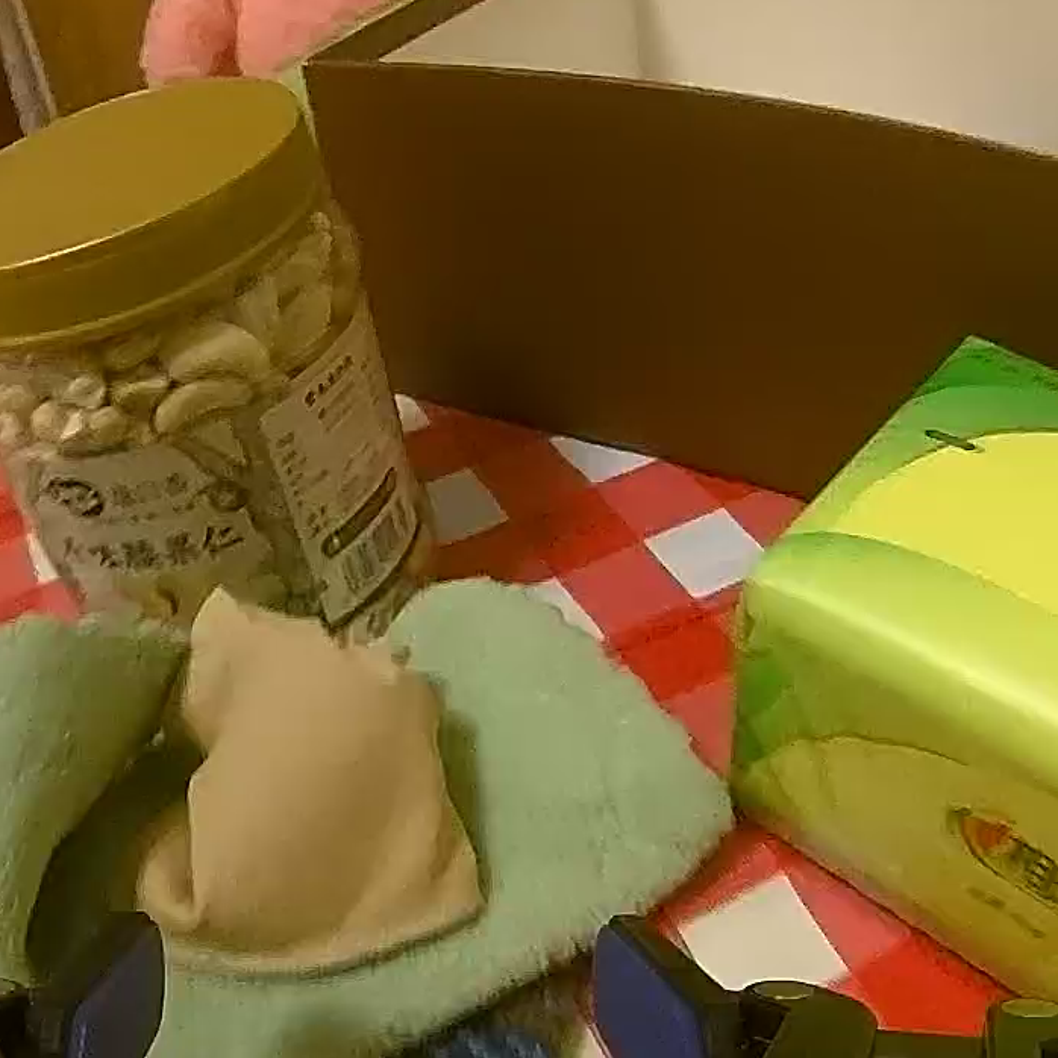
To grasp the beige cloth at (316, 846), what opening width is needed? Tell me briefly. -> Around 2.1in across.
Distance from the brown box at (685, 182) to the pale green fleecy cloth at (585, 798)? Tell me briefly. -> Approximately 6.0in.
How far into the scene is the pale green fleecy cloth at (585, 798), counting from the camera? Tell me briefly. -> Around 8.8in.
